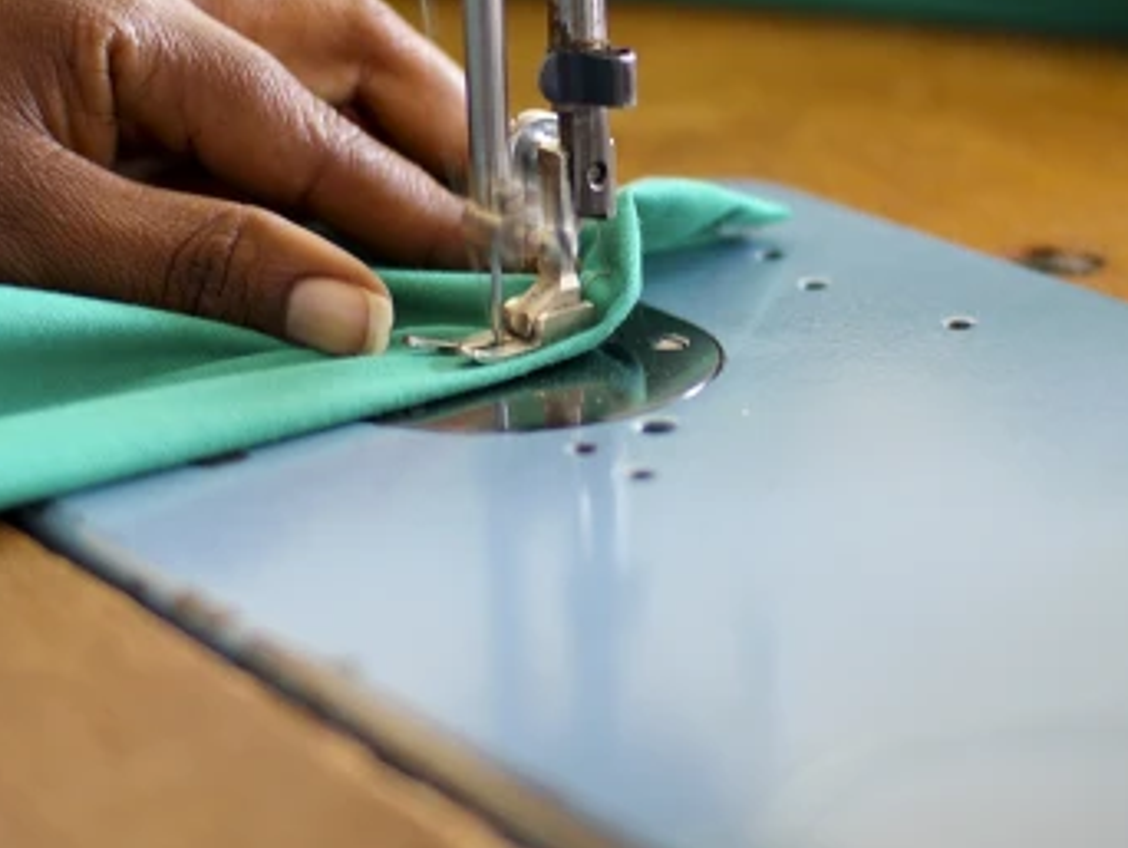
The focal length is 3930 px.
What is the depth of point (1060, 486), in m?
0.543
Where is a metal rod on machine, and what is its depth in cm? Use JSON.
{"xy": [582, 37], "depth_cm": 58.7}
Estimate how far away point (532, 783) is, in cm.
47.9
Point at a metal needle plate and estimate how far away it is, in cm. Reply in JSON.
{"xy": [588, 384], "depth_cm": 59.2}
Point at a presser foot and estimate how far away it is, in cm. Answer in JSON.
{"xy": [539, 249], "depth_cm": 60.3}
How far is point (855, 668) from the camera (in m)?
0.499
